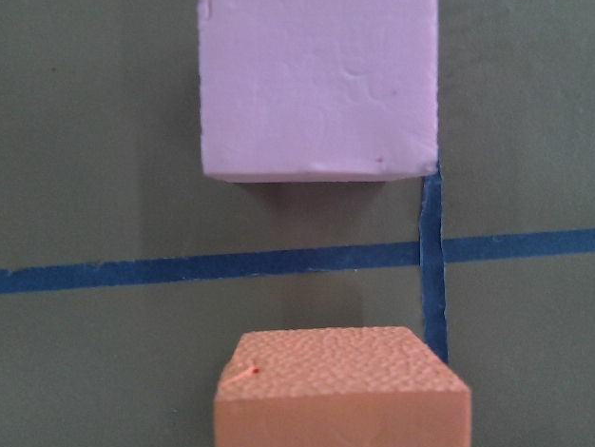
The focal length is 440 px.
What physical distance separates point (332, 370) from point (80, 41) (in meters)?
0.155

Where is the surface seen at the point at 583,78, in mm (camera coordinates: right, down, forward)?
(117, -59, 179)

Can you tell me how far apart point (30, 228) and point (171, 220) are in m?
0.056

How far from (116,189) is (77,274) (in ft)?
0.123

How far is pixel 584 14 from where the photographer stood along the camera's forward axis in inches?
7.01

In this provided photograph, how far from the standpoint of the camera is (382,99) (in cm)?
11.8

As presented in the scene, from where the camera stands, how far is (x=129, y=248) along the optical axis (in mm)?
178

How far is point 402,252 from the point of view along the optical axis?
7.14 inches

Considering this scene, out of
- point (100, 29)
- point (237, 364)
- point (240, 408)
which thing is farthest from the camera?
point (100, 29)

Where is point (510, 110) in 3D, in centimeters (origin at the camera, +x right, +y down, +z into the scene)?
(8.7, -4.6, 17.9)

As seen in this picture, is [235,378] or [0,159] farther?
[0,159]

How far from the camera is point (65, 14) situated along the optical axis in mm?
172

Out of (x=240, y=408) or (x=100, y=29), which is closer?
(x=240, y=408)

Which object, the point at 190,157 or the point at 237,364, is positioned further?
the point at 190,157

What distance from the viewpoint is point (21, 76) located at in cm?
17.3

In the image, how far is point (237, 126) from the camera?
0.116 m

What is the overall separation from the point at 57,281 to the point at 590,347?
0.733 ft

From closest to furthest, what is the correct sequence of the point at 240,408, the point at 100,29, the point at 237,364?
1. the point at 240,408
2. the point at 237,364
3. the point at 100,29

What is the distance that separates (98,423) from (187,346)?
0.049 meters

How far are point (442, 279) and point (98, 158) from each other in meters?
0.147

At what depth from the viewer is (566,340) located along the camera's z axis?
0.185 meters

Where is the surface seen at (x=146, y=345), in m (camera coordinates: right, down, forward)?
(-0.061, 0.050, 0.180)

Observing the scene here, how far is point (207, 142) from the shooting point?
0.116m
